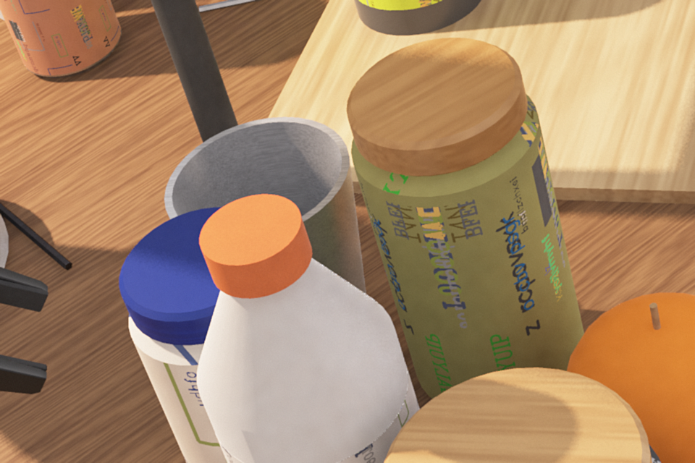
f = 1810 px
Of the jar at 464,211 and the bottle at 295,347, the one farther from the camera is the jar.
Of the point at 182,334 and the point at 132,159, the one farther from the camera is the point at 132,159.
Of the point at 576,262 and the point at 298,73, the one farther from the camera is the point at 298,73.
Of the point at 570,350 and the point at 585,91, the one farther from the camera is the point at 585,91.
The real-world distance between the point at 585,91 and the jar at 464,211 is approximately 213 mm.
